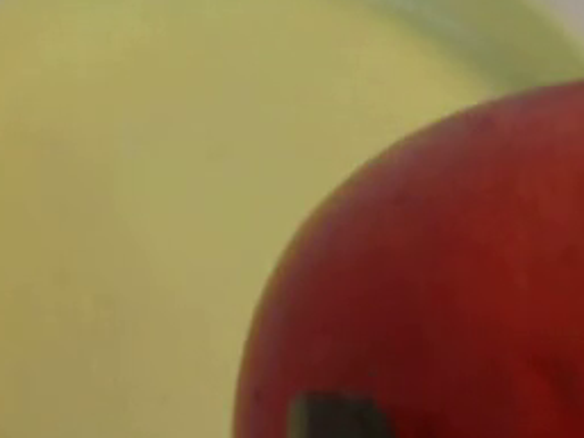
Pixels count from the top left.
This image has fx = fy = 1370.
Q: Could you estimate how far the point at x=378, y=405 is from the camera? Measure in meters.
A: 0.113 m.
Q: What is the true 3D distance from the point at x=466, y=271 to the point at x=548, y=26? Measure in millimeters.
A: 187 mm.
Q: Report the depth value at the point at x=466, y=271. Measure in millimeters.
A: 113 mm.
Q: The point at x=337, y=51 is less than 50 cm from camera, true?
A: Yes.
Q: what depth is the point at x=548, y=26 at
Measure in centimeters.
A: 29.0 cm.
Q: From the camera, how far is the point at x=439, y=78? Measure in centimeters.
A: 30.6 cm.
